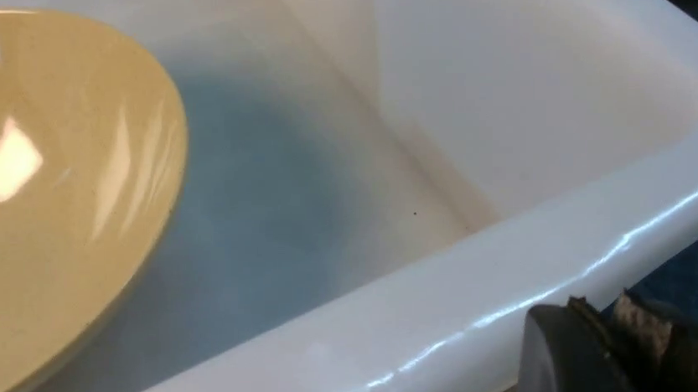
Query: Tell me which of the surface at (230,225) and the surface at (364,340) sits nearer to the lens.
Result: surface at (364,340)
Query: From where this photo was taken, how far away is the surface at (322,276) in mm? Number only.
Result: 350
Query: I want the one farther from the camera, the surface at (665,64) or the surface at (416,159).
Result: surface at (416,159)
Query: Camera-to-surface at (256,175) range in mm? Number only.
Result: 391
